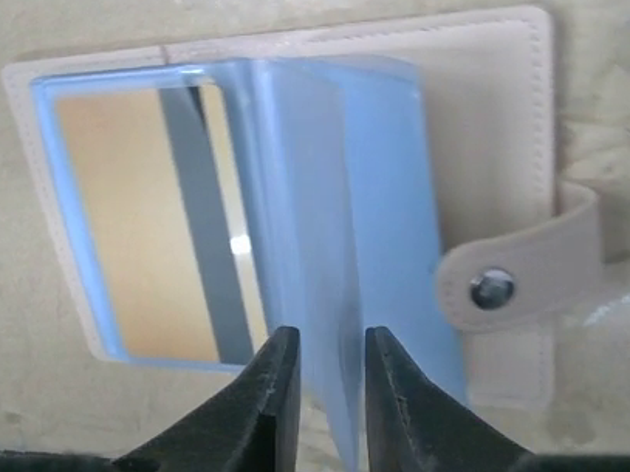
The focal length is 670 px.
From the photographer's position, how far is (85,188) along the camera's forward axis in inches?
8.58

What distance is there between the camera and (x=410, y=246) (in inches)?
6.75

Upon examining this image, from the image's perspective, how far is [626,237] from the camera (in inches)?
6.29

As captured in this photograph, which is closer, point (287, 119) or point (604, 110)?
point (604, 110)

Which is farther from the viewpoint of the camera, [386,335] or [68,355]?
[68,355]

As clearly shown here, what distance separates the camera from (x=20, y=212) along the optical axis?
0.23m

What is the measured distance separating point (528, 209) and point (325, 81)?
6.0 cm

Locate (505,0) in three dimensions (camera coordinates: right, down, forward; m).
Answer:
(0.043, -0.053, 0.152)

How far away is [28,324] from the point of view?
0.837 feet

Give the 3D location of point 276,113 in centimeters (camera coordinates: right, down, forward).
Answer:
(-1.0, -3.2, 18.1)

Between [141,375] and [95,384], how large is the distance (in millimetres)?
24

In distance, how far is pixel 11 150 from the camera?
22.5 cm

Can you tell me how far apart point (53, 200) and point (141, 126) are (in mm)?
48

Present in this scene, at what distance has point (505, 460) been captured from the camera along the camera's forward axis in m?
0.08

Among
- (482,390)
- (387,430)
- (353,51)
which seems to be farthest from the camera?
(482,390)

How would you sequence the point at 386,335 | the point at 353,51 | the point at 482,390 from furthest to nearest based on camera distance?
the point at 482,390 > the point at 353,51 > the point at 386,335

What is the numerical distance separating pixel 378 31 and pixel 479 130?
3.4 centimetres

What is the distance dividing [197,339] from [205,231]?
4.1 centimetres

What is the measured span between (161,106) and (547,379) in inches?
5.22

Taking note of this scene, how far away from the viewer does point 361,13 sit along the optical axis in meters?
0.17

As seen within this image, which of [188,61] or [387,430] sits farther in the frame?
[188,61]

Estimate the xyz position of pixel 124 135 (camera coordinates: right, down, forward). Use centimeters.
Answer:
(-5.6, -3.0, 20.4)

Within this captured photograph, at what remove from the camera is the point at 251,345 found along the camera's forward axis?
216 mm
